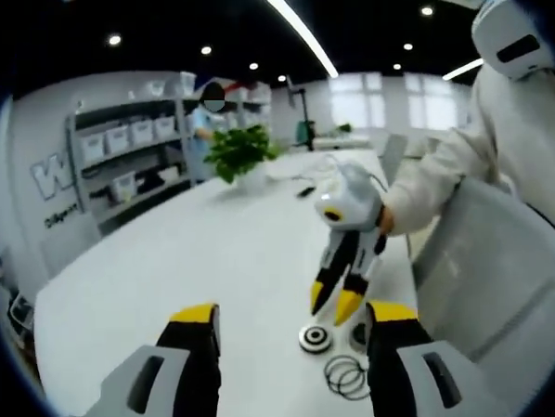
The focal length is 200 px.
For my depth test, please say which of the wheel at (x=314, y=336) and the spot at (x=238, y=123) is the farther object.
The spot at (x=238, y=123).
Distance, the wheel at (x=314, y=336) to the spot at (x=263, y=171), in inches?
31.3 in.
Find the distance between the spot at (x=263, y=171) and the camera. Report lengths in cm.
91.7 cm.
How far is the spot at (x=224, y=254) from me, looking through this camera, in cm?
45.5 cm.
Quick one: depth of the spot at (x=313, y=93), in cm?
442.4 cm.
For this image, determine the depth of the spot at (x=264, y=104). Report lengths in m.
4.121 m.
